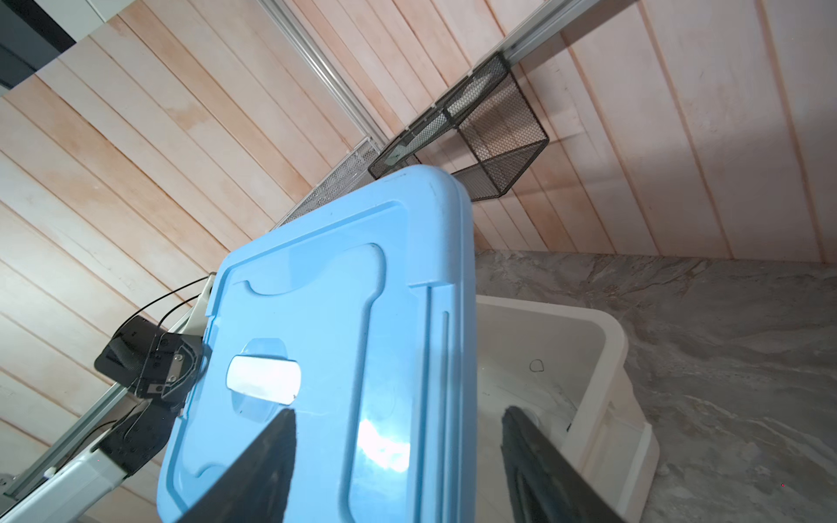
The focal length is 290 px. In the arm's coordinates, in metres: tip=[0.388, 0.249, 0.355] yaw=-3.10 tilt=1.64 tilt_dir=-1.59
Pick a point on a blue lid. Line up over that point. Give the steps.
Blue lid: at (344, 297)
Where the gripper would land: (476, 497)
Gap right in the image: about -0.028 m
Gap up in the image: about 0.092 m
Image right, in the arm's axes = (cos(yaw), sin(yaw)) = (cos(-3.10), sin(-3.10)) = (-0.999, -0.042)
Image up, in the arm's axes = (-sin(yaw), cos(yaw)) = (0.042, -0.999)
Move = gap right * image right + gap up * image up = -0.028 * (-0.999, -0.042) + 0.092 * (0.042, -0.999) = (0.032, -0.091) m
Target = tip + move = (0.388, 0.249) + (0.032, -0.091) = (0.420, 0.158) m
Distance to move = sqrt(0.032^2 + (-0.091)^2) = 0.096 m
Lined up before the move (within 0.02 m)? 0.096 >= 0.02, so no
